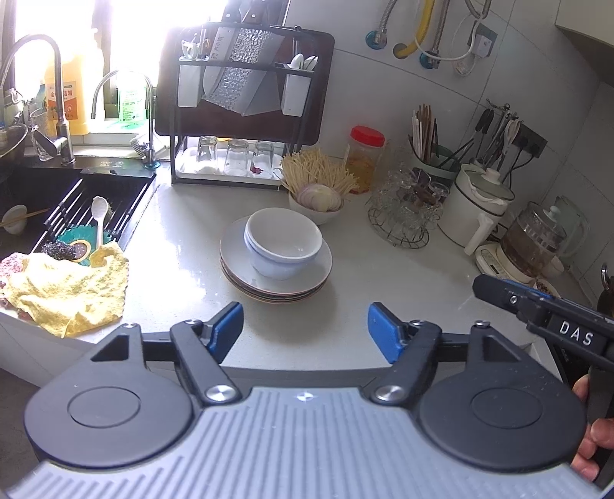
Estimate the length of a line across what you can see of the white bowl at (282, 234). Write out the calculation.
True size ~ 12.0 cm
Edge pixels: (246, 223), (320, 248)
Apparent size = sqrt((320 - 246)**2 + (248 - 223)**2) = 78 px
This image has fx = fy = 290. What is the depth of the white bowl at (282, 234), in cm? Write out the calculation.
Depth = focal length * true size / apparent size = 290 * 12.0 / 78 = 44.6 cm
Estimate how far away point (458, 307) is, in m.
0.54
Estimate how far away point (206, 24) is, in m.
0.41
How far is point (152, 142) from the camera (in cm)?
61.9
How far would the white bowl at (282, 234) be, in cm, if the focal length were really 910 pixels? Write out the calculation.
Depth = focal length * true size / apparent size = 910 * 12.0 / 78 = 140.0 cm
